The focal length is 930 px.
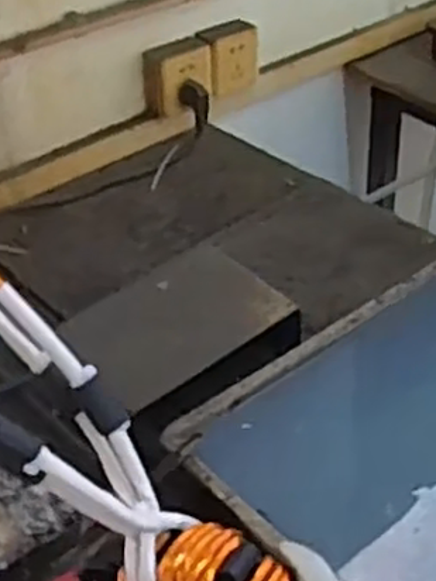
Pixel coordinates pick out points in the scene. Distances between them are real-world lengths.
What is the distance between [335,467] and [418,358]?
0.146 metres

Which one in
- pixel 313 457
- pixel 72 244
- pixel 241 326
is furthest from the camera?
pixel 72 244

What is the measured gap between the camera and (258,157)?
1.347m

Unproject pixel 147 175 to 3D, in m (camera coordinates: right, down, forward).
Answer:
(-0.097, -0.160, 1.320)

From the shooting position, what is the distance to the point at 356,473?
2.570 ft

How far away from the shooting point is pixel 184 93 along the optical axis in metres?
1.316

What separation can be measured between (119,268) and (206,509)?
51.9 centimetres

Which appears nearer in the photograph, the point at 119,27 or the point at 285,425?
the point at 285,425

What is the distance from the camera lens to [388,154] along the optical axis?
65.56 inches

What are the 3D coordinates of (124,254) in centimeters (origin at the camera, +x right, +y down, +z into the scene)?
(-12.0, -4.6, 122.8)

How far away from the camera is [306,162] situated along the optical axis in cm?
164.7

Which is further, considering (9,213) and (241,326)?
(9,213)

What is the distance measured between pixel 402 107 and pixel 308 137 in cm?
17.3

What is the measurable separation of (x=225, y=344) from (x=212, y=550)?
415 mm

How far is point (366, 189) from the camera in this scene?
1698 millimetres

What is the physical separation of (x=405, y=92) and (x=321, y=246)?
52.6 cm

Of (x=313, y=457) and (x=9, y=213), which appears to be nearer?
(x=313, y=457)

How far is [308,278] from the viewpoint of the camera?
3.517 feet

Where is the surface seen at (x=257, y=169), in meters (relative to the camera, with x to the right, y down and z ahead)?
(0.057, -0.169, 1.312)

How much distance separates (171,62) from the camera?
4.263ft

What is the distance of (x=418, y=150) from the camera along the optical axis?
64.27 inches

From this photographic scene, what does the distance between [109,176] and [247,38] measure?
11.28 inches

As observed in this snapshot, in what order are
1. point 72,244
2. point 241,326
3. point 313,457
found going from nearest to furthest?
point 313,457 → point 241,326 → point 72,244
